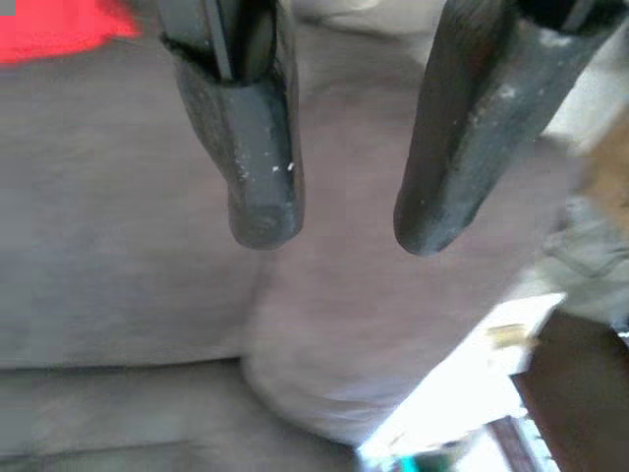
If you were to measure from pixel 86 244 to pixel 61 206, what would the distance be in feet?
0.180

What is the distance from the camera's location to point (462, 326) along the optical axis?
38.0cm

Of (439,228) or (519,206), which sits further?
(519,206)

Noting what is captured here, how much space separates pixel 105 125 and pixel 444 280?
34.6 cm

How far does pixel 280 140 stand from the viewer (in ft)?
0.198

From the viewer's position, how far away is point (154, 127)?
1.223ft

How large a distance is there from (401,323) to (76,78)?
0.386 m

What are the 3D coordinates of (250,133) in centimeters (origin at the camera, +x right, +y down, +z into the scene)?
(-1.0, -1.6, 5.8)

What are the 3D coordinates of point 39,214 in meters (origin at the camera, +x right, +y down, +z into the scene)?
(-0.298, -0.029, 0.411)

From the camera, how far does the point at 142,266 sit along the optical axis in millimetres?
473

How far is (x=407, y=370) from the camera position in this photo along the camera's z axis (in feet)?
1.447

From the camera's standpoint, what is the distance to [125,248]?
0.450m

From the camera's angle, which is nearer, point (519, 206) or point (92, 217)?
point (519, 206)

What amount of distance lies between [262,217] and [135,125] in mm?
351

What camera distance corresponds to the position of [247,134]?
0.190 ft

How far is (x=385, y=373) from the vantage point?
450mm

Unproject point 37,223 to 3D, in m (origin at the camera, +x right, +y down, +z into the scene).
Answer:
(-0.305, -0.020, 0.418)

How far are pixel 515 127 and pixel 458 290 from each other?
304 millimetres

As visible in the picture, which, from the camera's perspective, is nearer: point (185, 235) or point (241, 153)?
point (241, 153)

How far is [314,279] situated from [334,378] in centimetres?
17.1

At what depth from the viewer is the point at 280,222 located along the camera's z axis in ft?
0.274

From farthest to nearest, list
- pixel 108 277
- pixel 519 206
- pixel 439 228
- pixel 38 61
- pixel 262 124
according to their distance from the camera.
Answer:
1. pixel 108 277
2. pixel 38 61
3. pixel 519 206
4. pixel 439 228
5. pixel 262 124

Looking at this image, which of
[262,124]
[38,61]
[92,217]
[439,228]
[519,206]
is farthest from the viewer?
[92,217]
